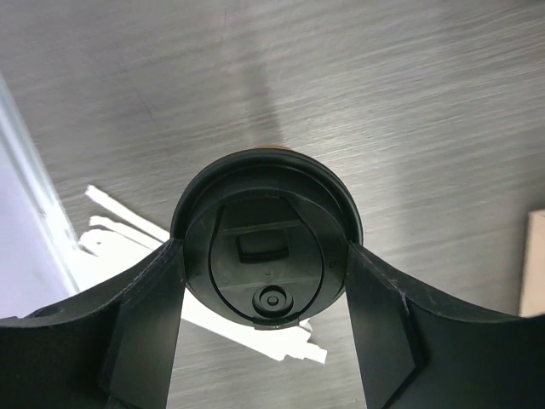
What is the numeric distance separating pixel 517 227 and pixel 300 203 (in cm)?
31.5

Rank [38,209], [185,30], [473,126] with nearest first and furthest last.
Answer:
[185,30], [473,126], [38,209]

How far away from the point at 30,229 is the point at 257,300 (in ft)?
1.001

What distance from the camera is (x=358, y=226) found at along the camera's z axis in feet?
0.479

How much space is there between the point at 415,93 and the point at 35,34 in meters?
0.325

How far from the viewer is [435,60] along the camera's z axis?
0.283m

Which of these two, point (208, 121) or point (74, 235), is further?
point (74, 235)

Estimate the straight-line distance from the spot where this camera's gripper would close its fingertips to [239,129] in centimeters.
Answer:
17.6

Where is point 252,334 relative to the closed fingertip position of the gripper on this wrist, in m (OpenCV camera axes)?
(-0.019, 0.122, 0.217)

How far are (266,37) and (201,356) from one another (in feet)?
1.118

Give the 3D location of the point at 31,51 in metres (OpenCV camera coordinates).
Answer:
(-0.203, -0.130, 0.278)

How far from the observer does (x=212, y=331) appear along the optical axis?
366 millimetres

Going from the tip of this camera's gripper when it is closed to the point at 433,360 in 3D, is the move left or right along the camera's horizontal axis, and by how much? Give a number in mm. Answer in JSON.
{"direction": "right", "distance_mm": 35}

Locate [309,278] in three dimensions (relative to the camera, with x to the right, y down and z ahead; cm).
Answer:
(1.5, 3.0, 14.2)

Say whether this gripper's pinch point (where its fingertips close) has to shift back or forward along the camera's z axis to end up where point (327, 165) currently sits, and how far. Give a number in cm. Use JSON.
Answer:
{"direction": "forward", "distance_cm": 16.3}

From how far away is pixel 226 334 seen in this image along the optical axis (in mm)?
367

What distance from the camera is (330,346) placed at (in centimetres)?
38.1

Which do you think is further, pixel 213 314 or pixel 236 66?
pixel 213 314

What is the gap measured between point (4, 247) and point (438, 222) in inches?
17.06

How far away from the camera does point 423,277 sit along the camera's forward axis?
1.159 ft

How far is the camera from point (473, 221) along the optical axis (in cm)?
33.3

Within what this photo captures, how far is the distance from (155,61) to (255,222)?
0.217 m

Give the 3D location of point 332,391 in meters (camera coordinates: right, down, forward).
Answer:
(0.072, 0.226, 0.405)

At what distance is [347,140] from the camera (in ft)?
0.999

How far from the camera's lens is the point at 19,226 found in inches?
13.08

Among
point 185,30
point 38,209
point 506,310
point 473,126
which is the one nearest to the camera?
point 185,30
